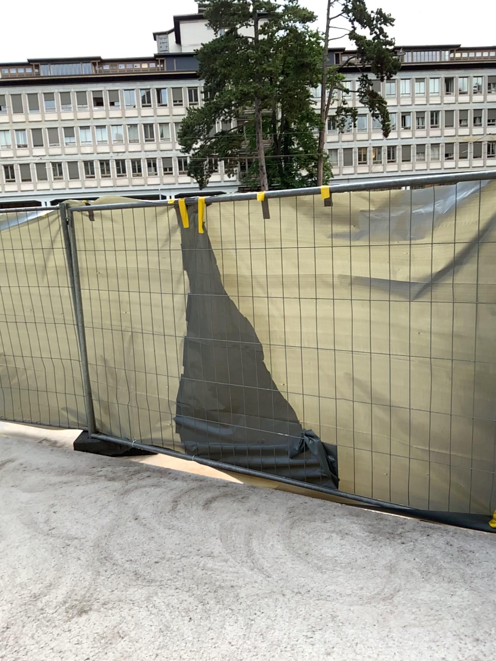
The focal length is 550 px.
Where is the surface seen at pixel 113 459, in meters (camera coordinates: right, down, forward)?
(-0.99, 0.96, 4.03)

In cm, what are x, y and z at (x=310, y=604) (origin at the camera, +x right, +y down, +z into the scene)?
(25, 113, 226)

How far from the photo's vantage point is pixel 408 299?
2953mm

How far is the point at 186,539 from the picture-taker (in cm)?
282

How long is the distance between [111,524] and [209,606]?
3.16ft

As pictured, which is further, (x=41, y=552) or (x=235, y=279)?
(x=235, y=279)

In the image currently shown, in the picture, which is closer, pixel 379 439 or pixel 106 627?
pixel 106 627

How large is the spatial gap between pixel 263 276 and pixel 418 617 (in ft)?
6.70

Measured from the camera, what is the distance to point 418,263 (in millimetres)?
2840

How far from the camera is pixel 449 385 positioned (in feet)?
9.67

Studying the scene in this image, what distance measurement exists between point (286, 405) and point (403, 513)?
100cm

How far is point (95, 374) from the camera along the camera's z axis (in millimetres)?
4555

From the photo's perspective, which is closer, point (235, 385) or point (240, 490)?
point (240, 490)

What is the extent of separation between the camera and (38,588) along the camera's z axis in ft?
8.20

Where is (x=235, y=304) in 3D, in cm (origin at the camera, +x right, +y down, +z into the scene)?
(-9, -16, 362)

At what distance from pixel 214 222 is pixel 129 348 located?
4.64 ft

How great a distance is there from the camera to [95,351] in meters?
4.56

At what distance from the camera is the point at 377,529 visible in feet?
9.15

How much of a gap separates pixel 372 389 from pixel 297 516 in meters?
0.86

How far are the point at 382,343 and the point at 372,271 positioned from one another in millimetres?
429

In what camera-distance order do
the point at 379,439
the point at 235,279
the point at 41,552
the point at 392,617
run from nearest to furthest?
the point at 392,617
the point at 41,552
the point at 379,439
the point at 235,279

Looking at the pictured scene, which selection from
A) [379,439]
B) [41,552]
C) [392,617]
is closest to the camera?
[392,617]

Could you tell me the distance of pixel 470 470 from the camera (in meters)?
2.94
